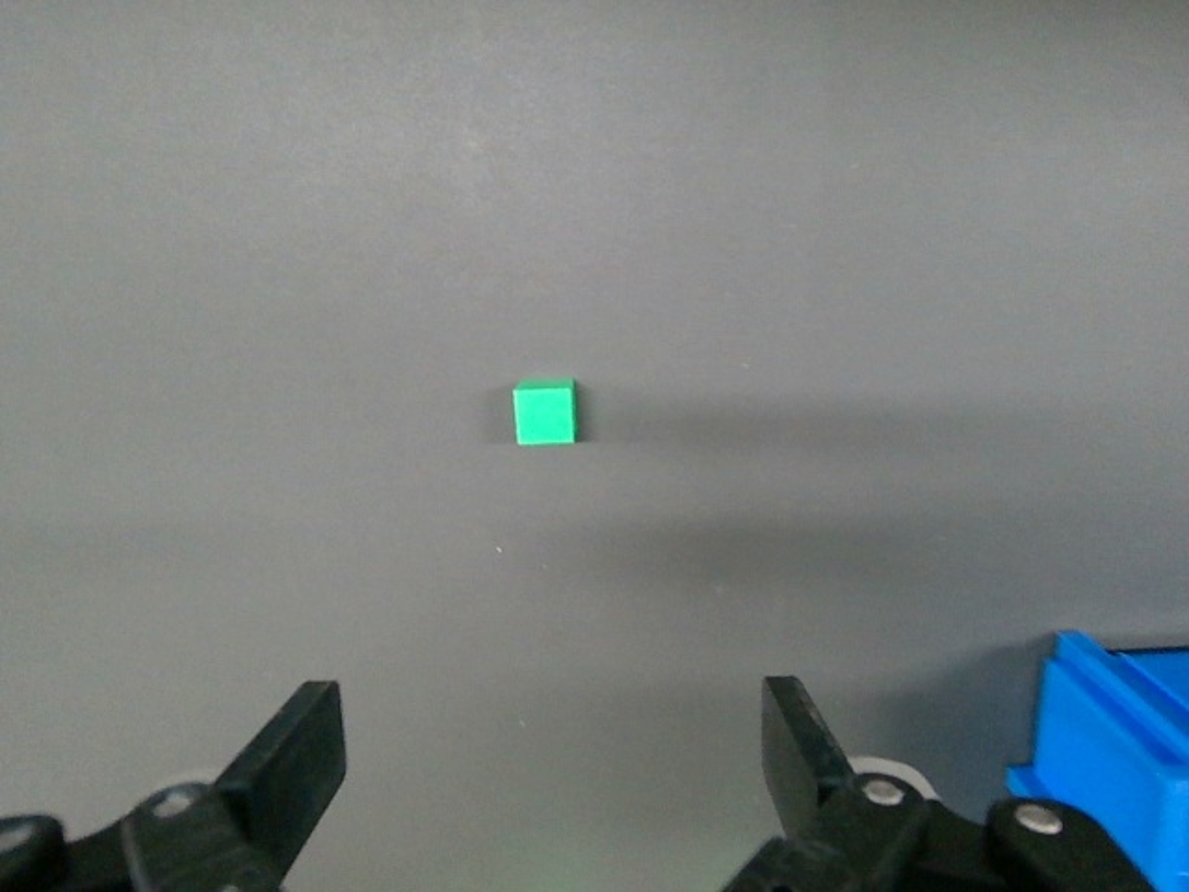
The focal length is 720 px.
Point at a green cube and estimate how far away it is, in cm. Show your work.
Position in the image: (545, 413)
Edges: (543, 381), (547, 444)
Size in pixels = √((547 − 543)² + (444 − 381)²) = 63 px
Physical size ≈ 4.0 cm
Depth = focal length × physical size / size in pixels = 720 × 4.0 / 63 = 45.7 cm
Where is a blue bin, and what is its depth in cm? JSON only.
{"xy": [1115, 762], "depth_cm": 44.2}
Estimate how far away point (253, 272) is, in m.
0.46
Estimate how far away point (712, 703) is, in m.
0.54
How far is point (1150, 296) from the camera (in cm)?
45.0
